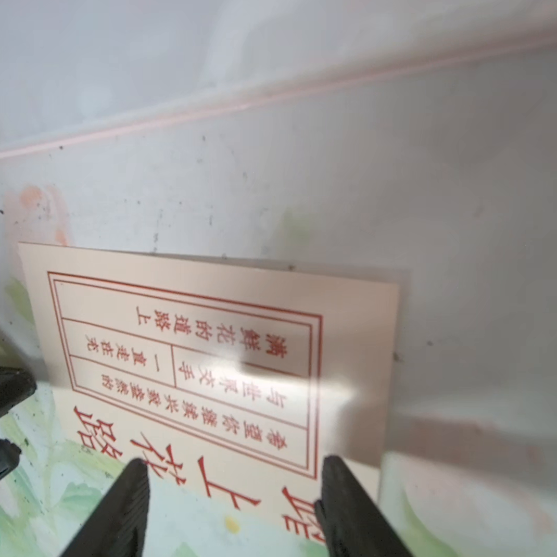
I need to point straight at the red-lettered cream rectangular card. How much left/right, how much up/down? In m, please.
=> Left by 0.006 meters and up by 0.005 meters
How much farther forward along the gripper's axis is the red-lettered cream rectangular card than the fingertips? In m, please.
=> Approximately 0.031 meters
